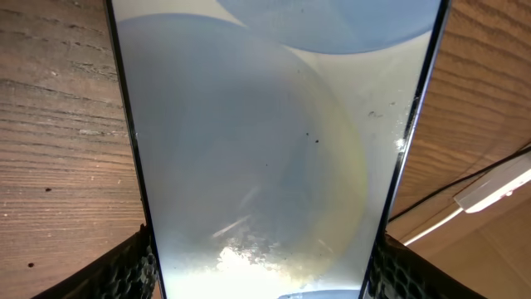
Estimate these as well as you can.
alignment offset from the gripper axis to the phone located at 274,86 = 0.3 cm right, then 5.6 cm up
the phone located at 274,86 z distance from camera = 6.9 cm
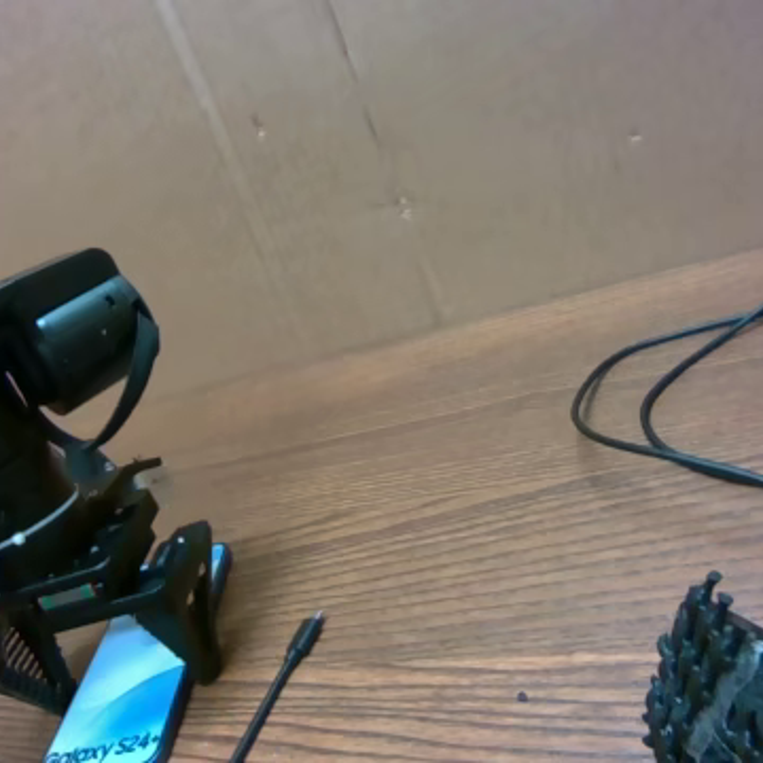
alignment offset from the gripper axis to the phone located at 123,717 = 10.7 cm left, then 22.2 cm down
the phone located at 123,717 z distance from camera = 33.8 cm
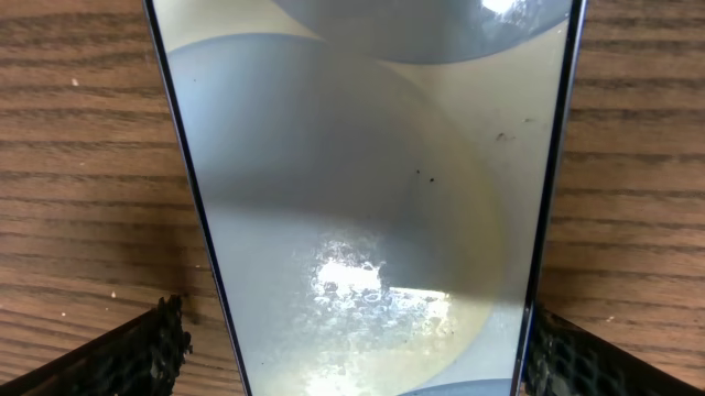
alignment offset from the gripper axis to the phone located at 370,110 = 0.4 cm right, then 5.6 cm up
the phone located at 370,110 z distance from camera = 7.3 cm
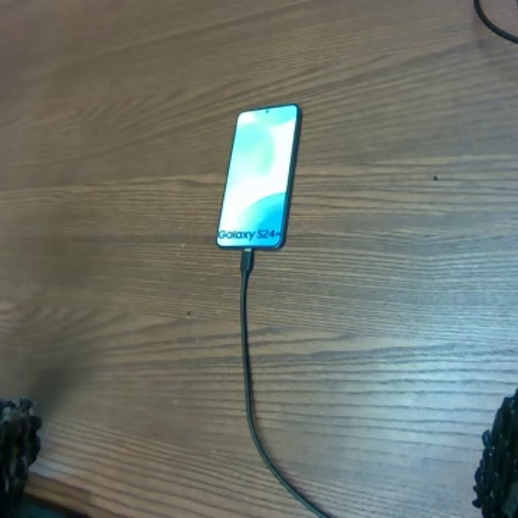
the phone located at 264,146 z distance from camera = 49.2 cm
